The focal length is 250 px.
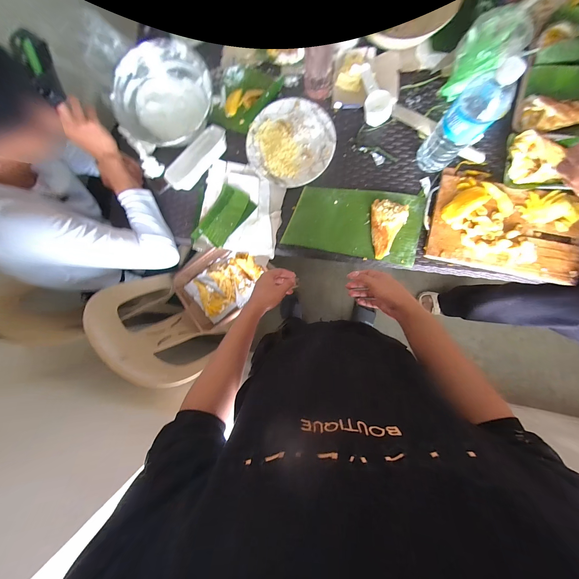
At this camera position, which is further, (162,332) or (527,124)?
(162,332)

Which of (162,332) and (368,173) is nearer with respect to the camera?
(368,173)

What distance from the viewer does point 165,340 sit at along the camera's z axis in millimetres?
785

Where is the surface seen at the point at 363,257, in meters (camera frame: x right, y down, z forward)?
(0.185, -0.081, 0.622)

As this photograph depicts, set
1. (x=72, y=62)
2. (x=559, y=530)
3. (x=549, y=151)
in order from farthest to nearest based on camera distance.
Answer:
(x=72, y=62) → (x=549, y=151) → (x=559, y=530)

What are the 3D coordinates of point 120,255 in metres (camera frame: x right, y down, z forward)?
(-0.392, -0.079, 0.577)

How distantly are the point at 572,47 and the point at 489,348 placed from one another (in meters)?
1.141

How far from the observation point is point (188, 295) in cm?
95.6

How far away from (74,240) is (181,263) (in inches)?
17.52

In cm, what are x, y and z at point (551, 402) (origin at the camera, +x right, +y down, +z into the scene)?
(126.8, 54.8, 120.2)

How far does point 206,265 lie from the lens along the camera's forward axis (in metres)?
0.958

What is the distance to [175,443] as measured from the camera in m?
0.290

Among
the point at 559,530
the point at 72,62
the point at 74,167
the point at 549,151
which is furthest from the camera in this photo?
the point at 74,167

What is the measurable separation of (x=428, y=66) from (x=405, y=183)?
282mm

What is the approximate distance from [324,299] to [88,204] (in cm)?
100.0

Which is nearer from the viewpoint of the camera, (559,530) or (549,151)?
(559,530)

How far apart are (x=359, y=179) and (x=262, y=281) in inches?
14.46

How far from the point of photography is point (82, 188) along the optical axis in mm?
723

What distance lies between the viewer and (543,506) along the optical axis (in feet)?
0.746

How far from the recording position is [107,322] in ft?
2.296

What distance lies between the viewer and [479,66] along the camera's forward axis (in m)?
0.511

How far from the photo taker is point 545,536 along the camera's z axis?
0.218 meters

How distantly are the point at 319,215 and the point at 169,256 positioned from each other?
409 millimetres
